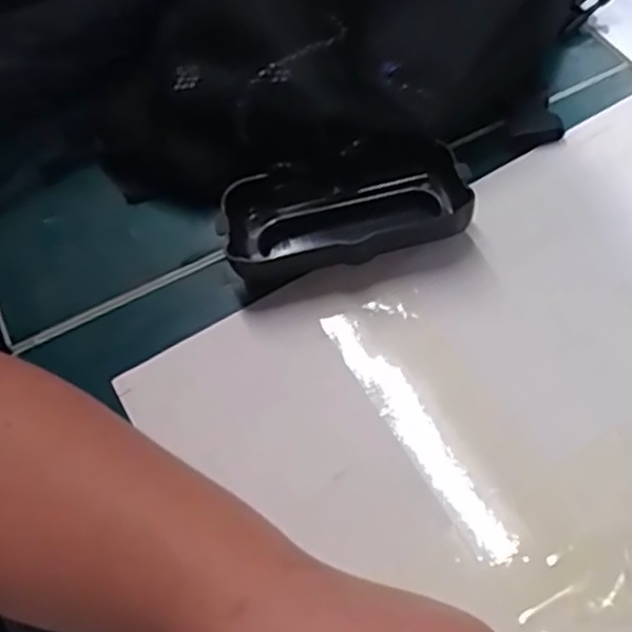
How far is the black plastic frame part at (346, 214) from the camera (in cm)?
33.9
